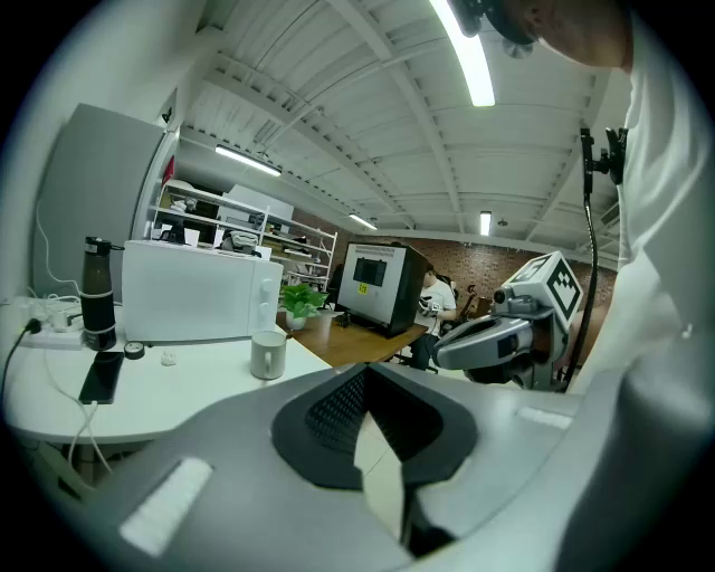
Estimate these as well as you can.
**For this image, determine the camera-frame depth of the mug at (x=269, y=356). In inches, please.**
12.4 in from the camera.

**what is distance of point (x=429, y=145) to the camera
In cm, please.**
Maybe 184.3 cm.

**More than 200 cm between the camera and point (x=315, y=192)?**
yes

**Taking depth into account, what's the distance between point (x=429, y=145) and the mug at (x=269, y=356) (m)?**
That's roughly 2.815 m.

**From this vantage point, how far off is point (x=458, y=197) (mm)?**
The depth is 2822 mm.

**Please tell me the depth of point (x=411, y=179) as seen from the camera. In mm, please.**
Point (x=411, y=179) sits about 2777 mm away.

